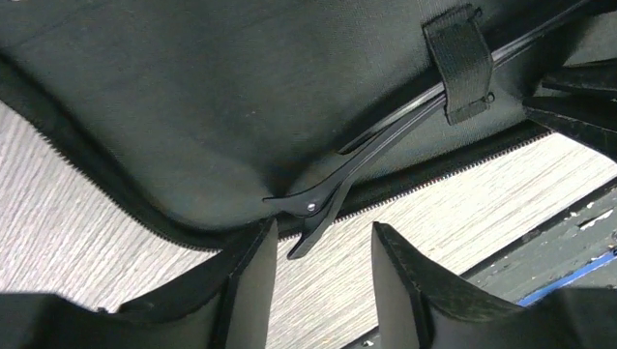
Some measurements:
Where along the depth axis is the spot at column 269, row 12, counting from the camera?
Looks like 0.120 m.
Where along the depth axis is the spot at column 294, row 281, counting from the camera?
The spot at column 294, row 281 sits about 0.228 m away.
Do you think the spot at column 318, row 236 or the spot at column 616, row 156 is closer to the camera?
The spot at column 616, row 156 is closer to the camera.
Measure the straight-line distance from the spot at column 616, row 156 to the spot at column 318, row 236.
The distance is about 0.102 m.
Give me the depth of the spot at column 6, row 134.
0.145 m.
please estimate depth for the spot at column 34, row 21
Approximately 0.115 m.
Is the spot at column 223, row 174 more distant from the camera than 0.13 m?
Yes.
